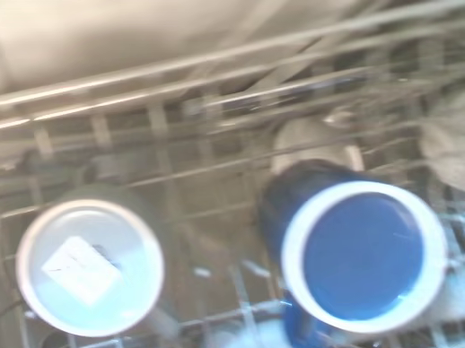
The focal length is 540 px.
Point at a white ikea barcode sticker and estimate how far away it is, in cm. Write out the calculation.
Pixel: (76, 266)
Edges: (57, 249), (105, 292)
Span in the image = sqrt((105 - 57)^2 + (292 - 249)^2) = 64 px
Physical span: about 3.5 cm
Depth = focal length * physical span / span in the image = 540 * 3.5 / 64 = 29.5 cm
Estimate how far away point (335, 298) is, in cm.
30.3
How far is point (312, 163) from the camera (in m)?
0.376
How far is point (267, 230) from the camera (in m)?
0.357
